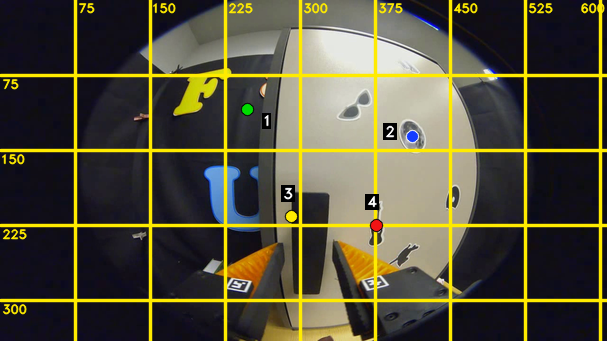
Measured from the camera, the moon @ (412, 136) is 15 centimetres away.
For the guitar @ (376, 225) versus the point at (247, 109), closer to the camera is the guitar @ (376, 225).
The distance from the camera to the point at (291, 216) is 15 centimetres.
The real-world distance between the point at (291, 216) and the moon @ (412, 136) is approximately 17 centimetres.
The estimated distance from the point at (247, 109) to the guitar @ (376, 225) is 65 centimetres.
